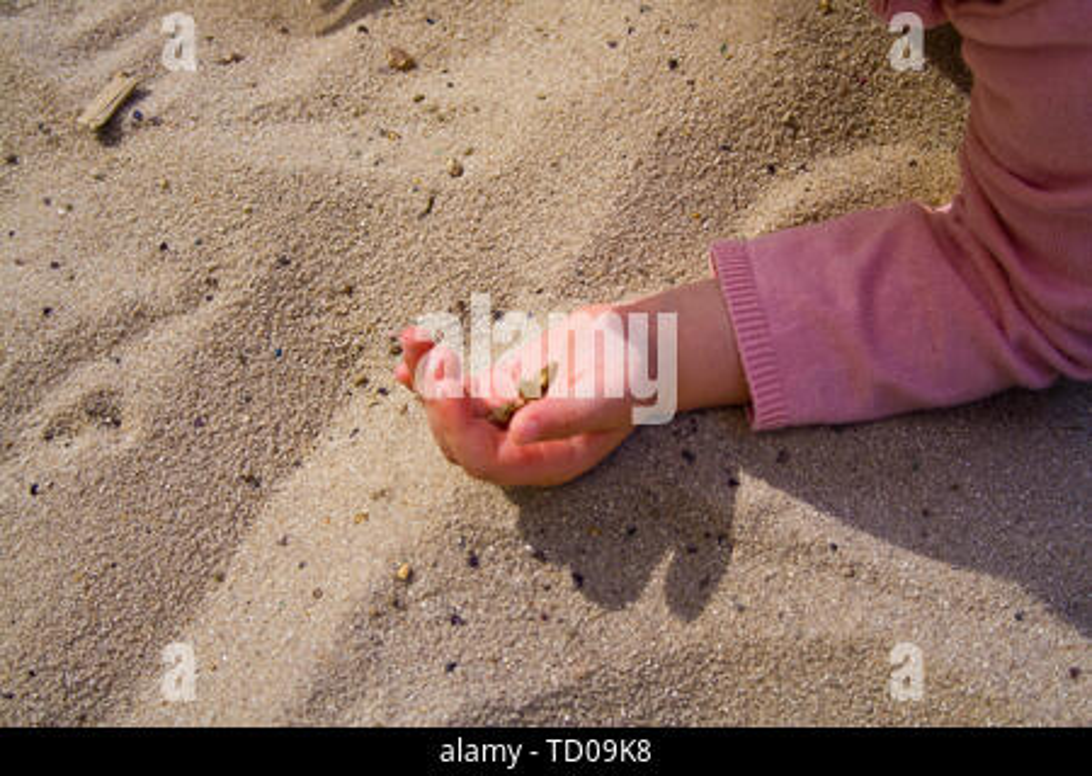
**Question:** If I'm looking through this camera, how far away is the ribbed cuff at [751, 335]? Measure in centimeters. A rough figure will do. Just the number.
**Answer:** 37

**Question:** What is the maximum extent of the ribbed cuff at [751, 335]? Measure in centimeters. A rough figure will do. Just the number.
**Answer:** 6

